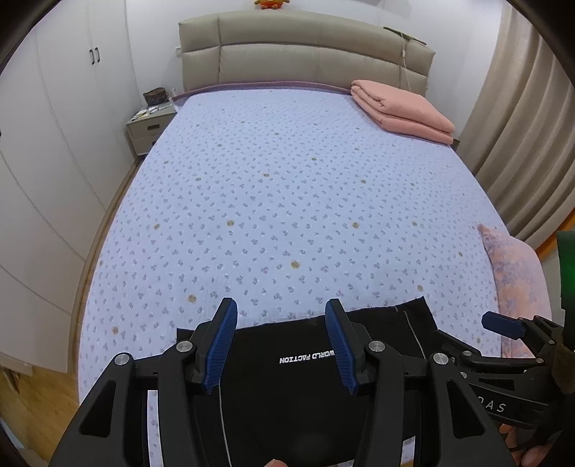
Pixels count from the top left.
- nearer to lens (the folded pink blanket near <403, 108> / pixel <115, 183>): The folded pink blanket near <403, 108>.
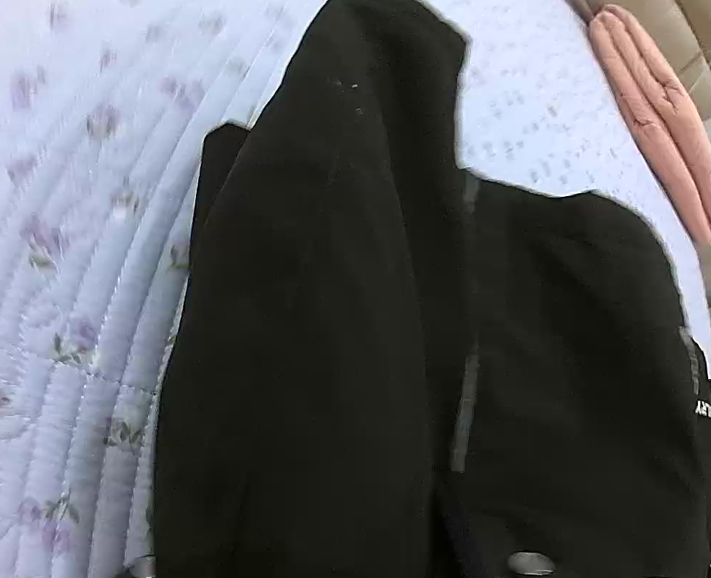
- nearer to lens (pixel <688, 219> / the pink folded cloth near <659, 108>): The pink folded cloth near <659, 108>.
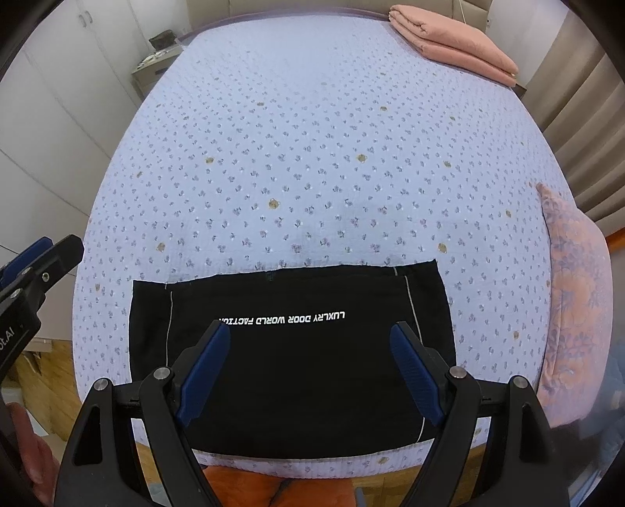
- nearer to lens (the black garment near <296, 362> / pixel <454, 83>): The black garment near <296, 362>.
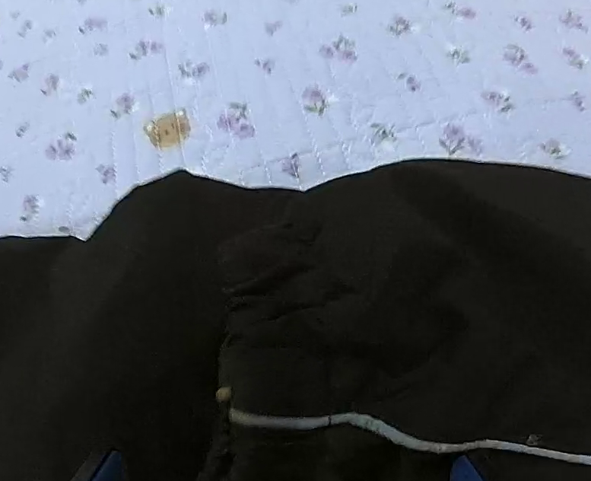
- nearer to lens (pixel <323, 326> / pixel <230, 49>): Pixel <323, 326>.
